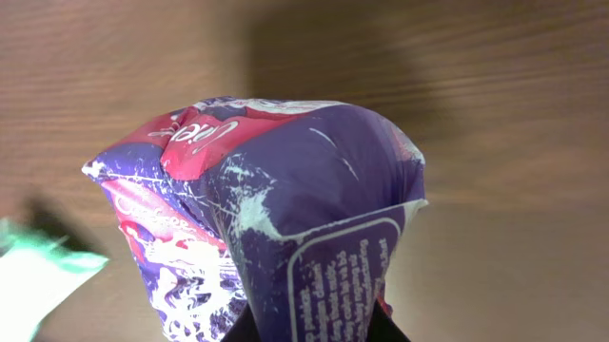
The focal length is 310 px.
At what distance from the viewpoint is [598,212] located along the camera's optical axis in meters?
0.209

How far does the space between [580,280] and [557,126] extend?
115 millimetres

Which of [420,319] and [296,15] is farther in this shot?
[420,319]

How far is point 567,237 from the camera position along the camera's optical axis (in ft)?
0.705

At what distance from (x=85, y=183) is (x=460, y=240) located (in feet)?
0.965

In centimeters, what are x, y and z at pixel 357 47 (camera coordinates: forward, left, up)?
(20.3, -3.7, 8.0)

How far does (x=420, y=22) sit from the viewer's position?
195 millimetres

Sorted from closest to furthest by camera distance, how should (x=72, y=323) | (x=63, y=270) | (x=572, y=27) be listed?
(x=572, y=27)
(x=63, y=270)
(x=72, y=323)

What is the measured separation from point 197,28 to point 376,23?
0.395 feet

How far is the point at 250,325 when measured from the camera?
0.198ft

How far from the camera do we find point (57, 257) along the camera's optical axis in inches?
10.14

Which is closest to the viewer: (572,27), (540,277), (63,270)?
(572,27)

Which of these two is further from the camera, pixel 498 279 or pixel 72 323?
pixel 72 323

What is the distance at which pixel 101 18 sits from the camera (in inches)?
8.53

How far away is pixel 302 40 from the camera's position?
20.5cm

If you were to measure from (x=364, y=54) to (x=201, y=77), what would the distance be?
0.375 ft

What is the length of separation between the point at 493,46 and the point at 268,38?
5.68 inches

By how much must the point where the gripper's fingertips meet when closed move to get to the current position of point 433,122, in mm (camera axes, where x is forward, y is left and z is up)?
(113, -89, 67)

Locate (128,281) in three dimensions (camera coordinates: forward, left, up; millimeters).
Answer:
(264, 149, -97)

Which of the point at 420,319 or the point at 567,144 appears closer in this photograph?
the point at 567,144

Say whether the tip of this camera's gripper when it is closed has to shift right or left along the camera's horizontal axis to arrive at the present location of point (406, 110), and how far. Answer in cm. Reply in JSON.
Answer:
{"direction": "right", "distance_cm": 7.1}

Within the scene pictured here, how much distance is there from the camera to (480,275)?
8.97 inches

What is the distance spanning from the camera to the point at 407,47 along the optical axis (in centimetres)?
19.9

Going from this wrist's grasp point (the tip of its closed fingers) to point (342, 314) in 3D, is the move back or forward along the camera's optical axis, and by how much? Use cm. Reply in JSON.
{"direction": "back", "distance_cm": 4.3}

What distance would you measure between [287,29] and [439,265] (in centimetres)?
20.1

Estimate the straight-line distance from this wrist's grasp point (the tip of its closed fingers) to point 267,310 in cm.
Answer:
4.6

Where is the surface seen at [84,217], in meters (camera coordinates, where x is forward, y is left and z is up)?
(0.255, 0.181, -0.039)
